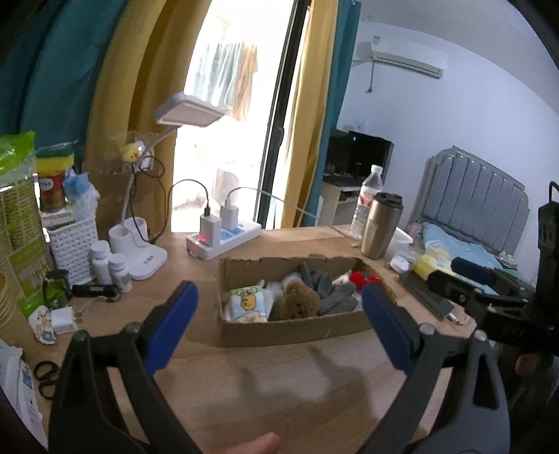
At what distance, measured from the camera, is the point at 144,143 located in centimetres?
38.4

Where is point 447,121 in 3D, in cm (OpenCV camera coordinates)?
(173.7, -107.1, 147.2)

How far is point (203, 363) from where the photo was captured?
0.214 meters

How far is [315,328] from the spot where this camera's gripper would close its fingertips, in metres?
0.164

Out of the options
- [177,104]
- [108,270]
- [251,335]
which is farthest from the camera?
[108,270]

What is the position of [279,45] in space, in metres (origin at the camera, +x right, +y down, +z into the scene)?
(0.012, -1.201, 1.057)

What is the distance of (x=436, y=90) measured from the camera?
4.638 ft

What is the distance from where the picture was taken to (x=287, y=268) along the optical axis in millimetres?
350

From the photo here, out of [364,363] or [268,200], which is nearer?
[364,363]

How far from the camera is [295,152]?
3.443 ft

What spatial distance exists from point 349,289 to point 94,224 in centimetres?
42.2

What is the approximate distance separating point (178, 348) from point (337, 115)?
1.878m

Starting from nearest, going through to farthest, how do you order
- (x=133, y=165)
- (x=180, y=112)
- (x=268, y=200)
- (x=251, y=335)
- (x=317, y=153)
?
(x=180, y=112), (x=251, y=335), (x=133, y=165), (x=317, y=153), (x=268, y=200)

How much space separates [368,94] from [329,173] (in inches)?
43.70

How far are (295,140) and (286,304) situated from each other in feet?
3.015

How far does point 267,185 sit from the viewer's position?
1398 millimetres

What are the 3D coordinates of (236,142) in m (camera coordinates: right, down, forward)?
(-0.343, -0.691, 1.670)

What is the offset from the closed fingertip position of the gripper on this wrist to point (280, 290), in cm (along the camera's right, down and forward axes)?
(0.4, 6.4, 18.9)

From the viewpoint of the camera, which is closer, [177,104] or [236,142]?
[177,104]

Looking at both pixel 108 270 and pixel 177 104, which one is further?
pixel 108 270

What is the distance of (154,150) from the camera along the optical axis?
44.9 cm

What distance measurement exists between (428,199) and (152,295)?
2347mm

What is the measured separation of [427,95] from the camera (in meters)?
1.499

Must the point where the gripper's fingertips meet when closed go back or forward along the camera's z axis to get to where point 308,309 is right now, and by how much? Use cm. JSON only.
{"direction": "forward", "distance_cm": 14.1}

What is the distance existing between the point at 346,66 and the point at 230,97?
1001 mm

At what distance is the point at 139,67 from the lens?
1.032ft

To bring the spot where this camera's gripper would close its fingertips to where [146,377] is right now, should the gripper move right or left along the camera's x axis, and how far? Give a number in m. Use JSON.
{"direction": "left", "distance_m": 0.042}
